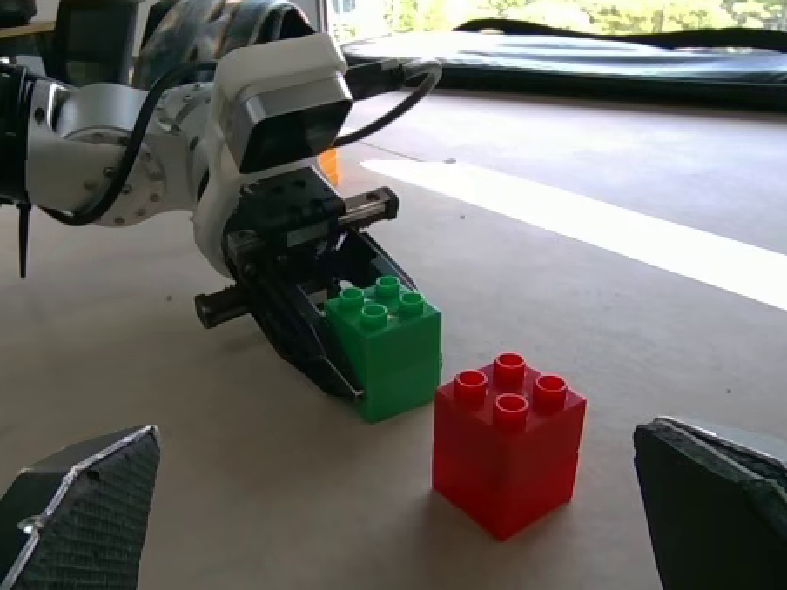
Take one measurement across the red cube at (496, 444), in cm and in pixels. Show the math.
Actual span: about 4.3 cm
Edges: (434, 436), (579, 456)
Span in the image = sqrt((579 - 434)^2 + (456 - 436)^2) = 146 px
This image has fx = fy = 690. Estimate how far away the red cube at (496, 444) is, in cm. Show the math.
Distance from the camera = focal length * actual span / span in the image = 690 * 4.3 / 146 = 20.3 cm
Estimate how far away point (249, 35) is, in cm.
101.5
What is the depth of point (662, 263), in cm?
34.6
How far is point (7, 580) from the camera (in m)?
0.062
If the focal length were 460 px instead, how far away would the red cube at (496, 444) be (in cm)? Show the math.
Distance from the camera = focal length * actual span / span in the image = 460 * 4.3 / 146 = 13.5 cm
